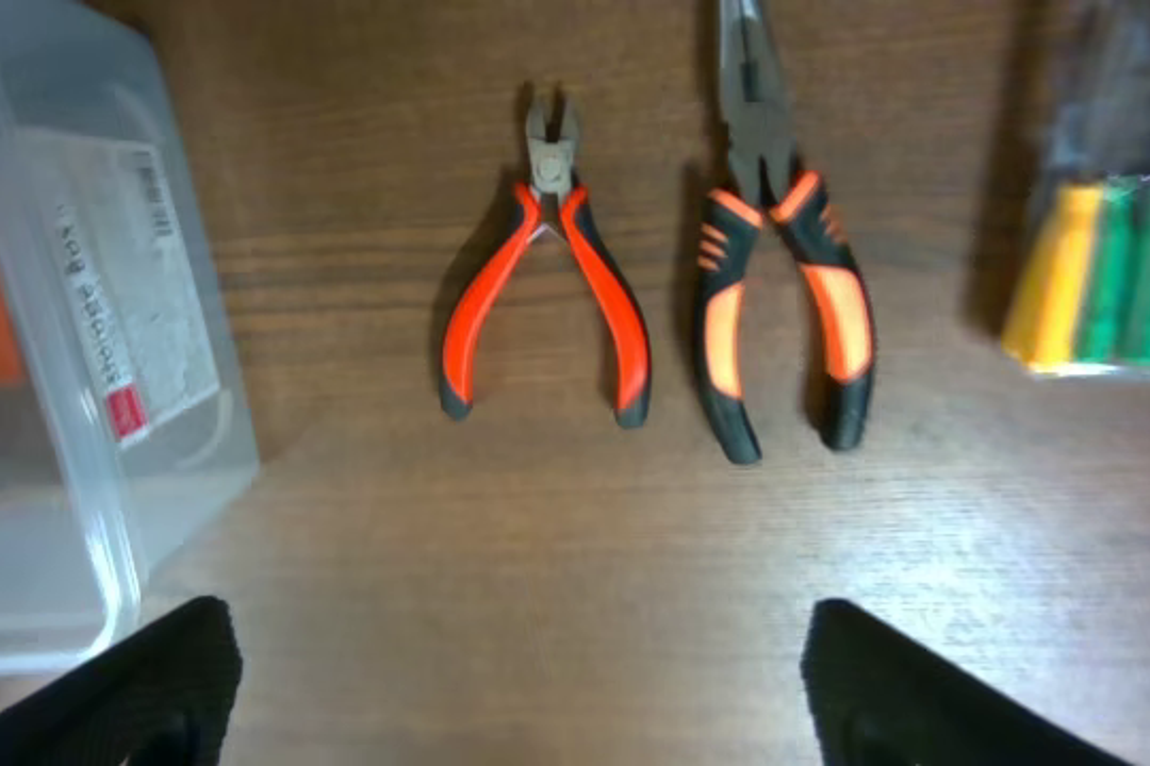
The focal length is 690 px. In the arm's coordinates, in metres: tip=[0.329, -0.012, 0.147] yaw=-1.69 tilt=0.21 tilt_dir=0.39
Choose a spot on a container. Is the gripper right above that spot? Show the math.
Container: pixel (43, 369)
Where the gripper would land: (566, 372)
Gap right in the picture ~ -0.116 m
Gap up in the picture ~ 0.021 m
Picture right, in the arm's axes = (cos(yaw), sin(yaw)) = (cos(-1.69), sin(-1.69)) = (-0.119, -0.993)
Picture up, in the arm's axes = (-sin(yaw), cos(yaw)) = (0.993, -0.119)
Move = gap right * picture right + gap up * picture up = -0.116 * (-0.119, -0.993) + 0.021 * (0.993, -0.119) = (0.035, 0.113) m
Target = tip + move = (0.329, -0.012) + (0.035, 0.113) = (0.364, 0.101) m
Distance to move = sqrt(0.035**2 + 0.113**2) = 0.118 m
Lined up (within 0.02 m)? 0.118 >= 0.02, so no
